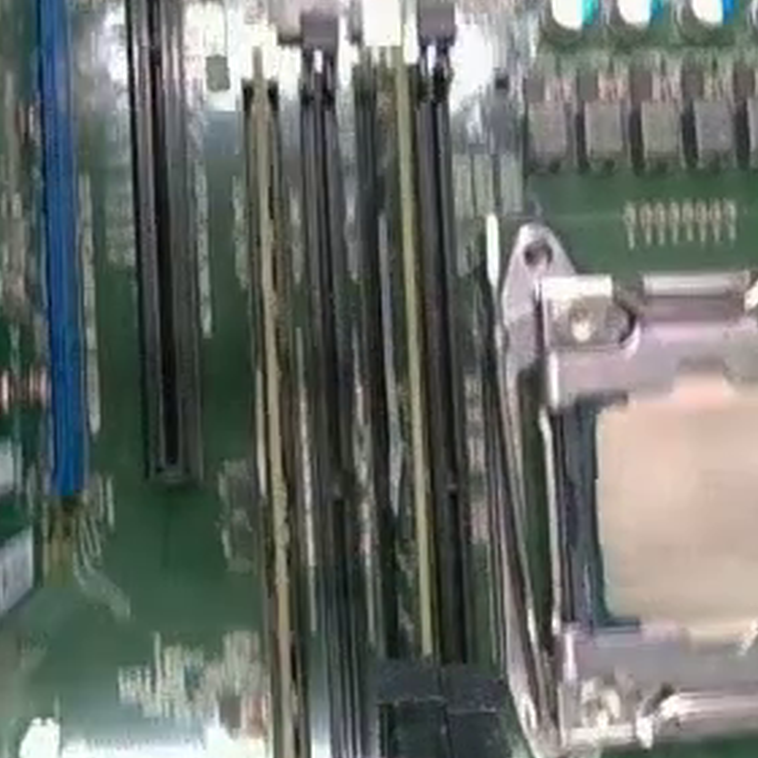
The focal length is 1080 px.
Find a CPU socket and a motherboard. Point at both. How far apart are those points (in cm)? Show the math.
CPU socket: at (710, 567), depth ≈ 19.2 cm
Motherboard: at (445, 155), depth ≈ 19.6 cm
Difference in the image plane ≈ 8.8 cm
Depth difference = 19.6 − 19.2 = 0.4 cm
Total distance = √(difference in the image plane² + depth difference²) = √(8.8² + 0.4²) = 8.8 cm
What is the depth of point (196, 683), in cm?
19.0
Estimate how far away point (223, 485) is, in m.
0.192
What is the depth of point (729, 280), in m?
0.197
